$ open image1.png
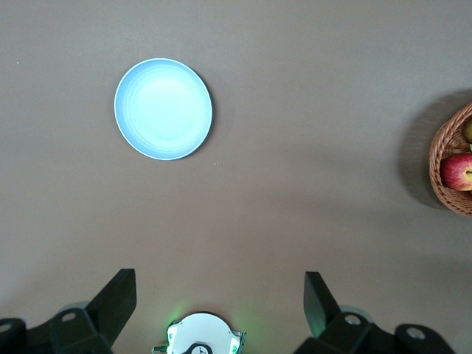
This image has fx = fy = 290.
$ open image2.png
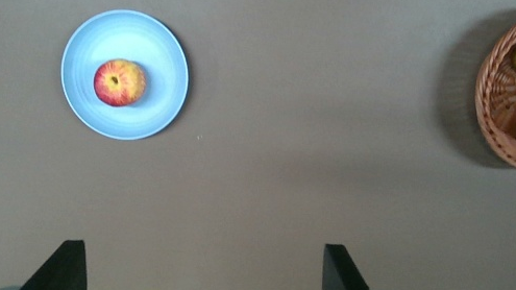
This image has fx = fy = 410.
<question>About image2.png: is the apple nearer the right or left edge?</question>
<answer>left</answer>
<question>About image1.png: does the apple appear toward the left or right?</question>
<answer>right</answer>
